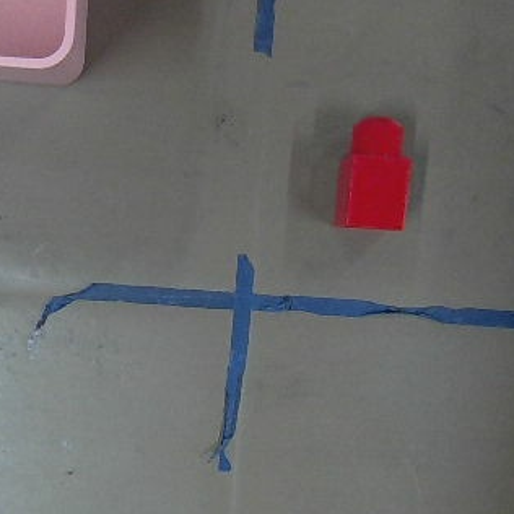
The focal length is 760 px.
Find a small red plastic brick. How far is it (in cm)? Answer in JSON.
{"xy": [374, 169], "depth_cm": 38.8}
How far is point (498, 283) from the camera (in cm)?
43.0
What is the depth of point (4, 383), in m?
0.443
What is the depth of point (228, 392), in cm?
44.3
